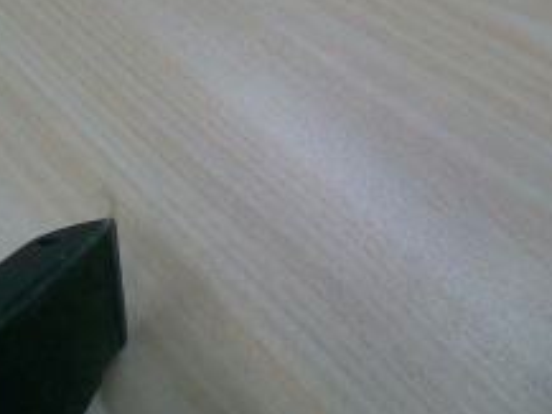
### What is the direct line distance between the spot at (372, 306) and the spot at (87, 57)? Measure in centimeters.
approx 8.6 cm

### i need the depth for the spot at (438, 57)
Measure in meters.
The camera is 0.123 m from the spot at (438, 57).

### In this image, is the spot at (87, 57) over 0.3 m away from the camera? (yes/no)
no

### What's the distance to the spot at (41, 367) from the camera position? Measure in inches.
Its depth is about 2.6 in.

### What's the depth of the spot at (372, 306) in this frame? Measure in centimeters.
Somewhere near 10.0 cm.

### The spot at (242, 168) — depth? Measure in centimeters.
Roughly 11.5 cm from the viewpoint.

